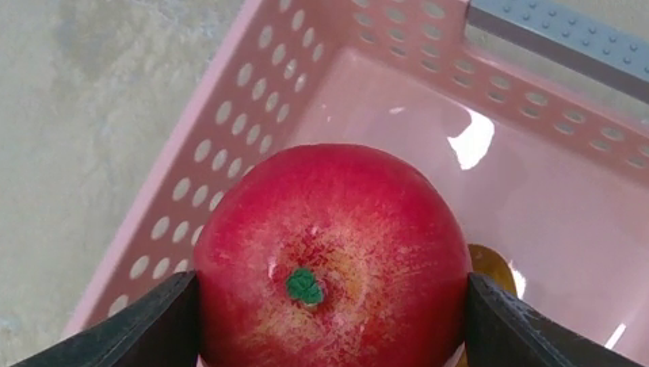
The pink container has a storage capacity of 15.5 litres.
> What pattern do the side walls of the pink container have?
They have rows of small oval holes.
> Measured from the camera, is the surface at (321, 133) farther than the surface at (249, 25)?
yep
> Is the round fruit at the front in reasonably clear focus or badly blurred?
Reasonably clear focus
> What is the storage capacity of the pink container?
The pink container has a storage capacity of 15.5 litres.
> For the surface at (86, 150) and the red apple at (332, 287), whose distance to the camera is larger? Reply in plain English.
Depth comparison of the surface at (86, 150) and the red apple at (332, 287): the farther is the surface at (86, 150).
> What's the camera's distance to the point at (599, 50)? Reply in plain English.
The point at (599, 50) sits 16.8 centimeters from the camera.
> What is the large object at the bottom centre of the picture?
It is a round red fruit, probably a fake one, with a small green piece on it.
